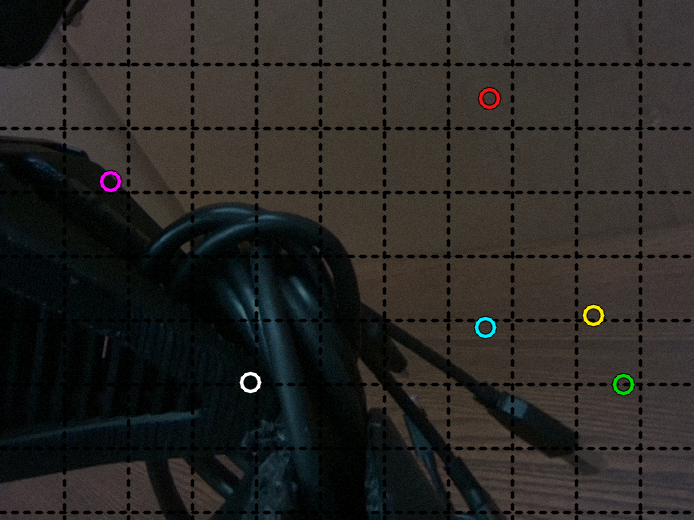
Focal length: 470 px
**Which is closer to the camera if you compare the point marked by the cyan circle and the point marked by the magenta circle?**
the point marked by the magenta circle

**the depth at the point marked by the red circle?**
48.8 centimeters

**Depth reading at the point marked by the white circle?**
9.0 centimeters

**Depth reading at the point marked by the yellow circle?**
42.5 centimeters

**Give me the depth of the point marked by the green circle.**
35.5 centimeters

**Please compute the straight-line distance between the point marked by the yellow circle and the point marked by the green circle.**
8.4 centimeters

